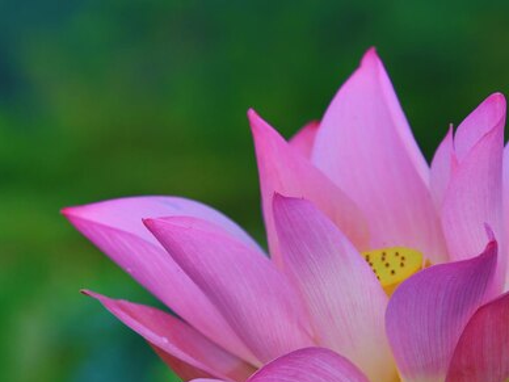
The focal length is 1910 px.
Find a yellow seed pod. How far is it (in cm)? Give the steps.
Pixel: (394, 265)
Opposite edges: (369, 265), (424, 261)
Size in the image = sqrt((424 - 369)^2 + (265 - 261)^2) = 55 px
Real size ≈ 2.3 cm
Depth = focal length * real size / size in the image = 1910 * 2.3 / 55 = 79.9 cm
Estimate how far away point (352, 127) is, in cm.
81.2
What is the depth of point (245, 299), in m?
0.692
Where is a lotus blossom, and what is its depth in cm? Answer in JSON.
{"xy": [373, 286], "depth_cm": 70.1}
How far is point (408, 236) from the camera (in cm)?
78.6
